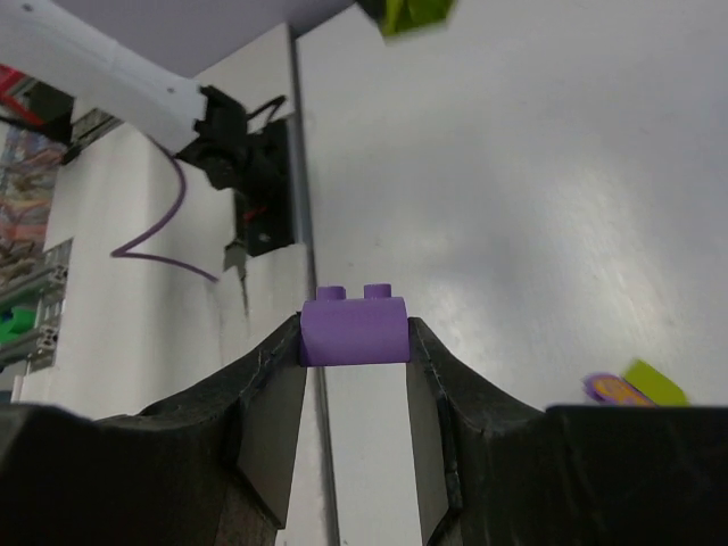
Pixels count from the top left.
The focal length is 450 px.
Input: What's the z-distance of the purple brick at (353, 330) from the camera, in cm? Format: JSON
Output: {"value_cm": 12.7}
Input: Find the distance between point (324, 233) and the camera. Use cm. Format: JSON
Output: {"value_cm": 54.1}
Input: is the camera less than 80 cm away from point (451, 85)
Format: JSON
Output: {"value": true}
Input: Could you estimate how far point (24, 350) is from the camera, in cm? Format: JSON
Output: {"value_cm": 74.8}
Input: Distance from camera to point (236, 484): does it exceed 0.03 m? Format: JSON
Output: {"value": true}
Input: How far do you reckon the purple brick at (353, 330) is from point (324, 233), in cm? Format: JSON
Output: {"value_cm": 42.2}
